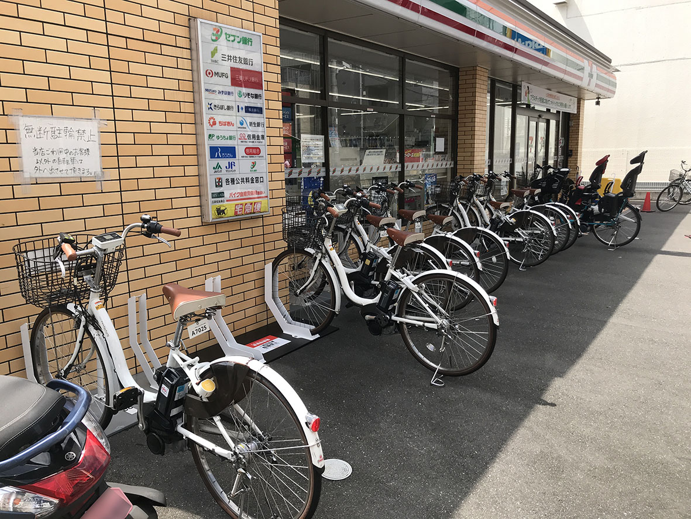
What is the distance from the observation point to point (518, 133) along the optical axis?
12.2 metres

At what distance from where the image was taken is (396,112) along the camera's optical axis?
303 inches

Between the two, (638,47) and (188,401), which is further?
(638,47)

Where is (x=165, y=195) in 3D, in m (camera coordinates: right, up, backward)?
(-1.35, 0.48, -3.75)

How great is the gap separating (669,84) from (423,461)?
19.0 m

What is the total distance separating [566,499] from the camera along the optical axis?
8.04 ft

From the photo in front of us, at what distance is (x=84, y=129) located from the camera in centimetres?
321

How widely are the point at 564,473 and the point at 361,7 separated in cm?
474

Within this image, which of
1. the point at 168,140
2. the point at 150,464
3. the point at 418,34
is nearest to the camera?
the point at 150,464

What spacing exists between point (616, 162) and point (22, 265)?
19667 mm

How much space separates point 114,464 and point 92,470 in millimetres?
1477

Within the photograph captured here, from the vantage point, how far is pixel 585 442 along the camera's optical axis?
2938 millimetres

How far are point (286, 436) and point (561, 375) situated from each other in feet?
7.74

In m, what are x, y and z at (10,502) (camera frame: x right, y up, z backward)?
(-0.88, -0.64, -1.30)

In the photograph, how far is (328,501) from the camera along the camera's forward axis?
8.06ft

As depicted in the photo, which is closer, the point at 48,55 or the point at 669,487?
the point at 669,487

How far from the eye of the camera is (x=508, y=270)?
7.23 meters

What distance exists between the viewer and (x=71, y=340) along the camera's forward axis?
124 inches

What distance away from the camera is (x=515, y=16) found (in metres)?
7.89

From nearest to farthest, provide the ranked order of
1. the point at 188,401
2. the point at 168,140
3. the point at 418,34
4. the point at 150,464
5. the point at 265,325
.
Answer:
the point at 188,401 → the point at 150,464 → the point at 168,140 → the point at 265,325 → the point at 418,34

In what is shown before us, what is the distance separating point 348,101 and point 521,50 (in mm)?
3198

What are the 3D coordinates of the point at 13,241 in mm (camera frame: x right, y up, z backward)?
(-1982, 106, -2965)

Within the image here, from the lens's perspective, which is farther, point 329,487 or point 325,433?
point 325,433
